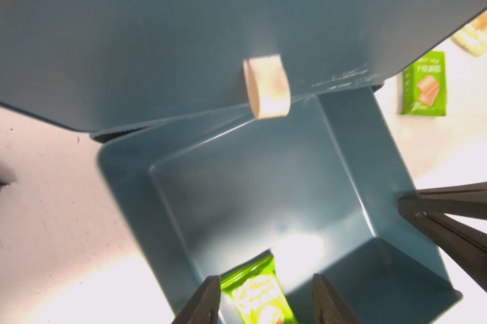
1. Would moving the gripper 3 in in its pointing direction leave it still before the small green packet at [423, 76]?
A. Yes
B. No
A
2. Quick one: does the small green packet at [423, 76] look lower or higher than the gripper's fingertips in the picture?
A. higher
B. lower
A
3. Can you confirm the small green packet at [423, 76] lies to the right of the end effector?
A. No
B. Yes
B
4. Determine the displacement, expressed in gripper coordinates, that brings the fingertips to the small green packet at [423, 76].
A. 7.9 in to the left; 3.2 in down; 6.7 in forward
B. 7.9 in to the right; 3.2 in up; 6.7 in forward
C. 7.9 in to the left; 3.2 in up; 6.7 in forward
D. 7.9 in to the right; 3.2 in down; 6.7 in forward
B
